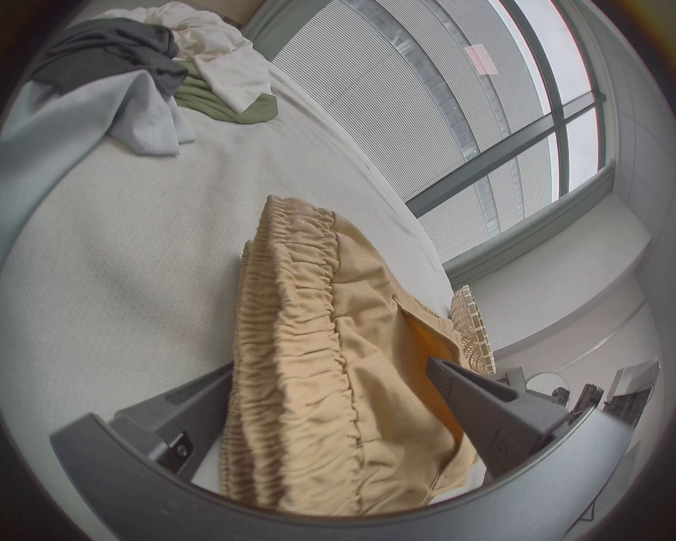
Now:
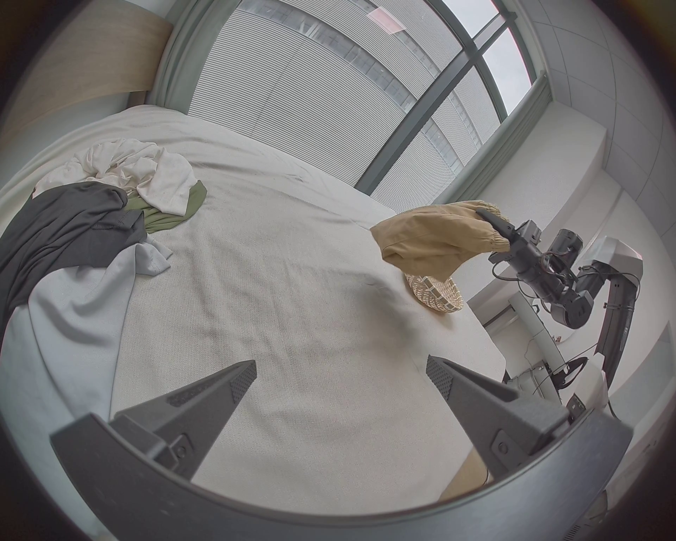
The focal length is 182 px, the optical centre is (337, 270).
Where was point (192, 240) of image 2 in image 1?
[236, 143]
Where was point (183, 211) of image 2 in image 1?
[240, 108]
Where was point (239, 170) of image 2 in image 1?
[316, 122]
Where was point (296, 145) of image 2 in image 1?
[365, 139]
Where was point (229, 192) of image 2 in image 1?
[302, 131]
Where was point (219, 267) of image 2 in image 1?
[265, 200]
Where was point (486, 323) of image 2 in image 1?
hidden
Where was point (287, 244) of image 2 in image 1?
[360, 223]
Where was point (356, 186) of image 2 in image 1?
[406, 204]
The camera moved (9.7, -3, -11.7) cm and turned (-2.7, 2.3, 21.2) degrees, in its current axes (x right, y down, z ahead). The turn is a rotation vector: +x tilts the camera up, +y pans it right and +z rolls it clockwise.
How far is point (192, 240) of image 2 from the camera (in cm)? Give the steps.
Same point in image 1: (236, 143)
Lens distortion: too large to triangulate
Depth by eye ≈ 23.5 cm
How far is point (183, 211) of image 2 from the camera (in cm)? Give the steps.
Same point in image 1: (240, 108)
Lens distortion: too large to triangulate
Depth by eye ≈ 24.1 cm
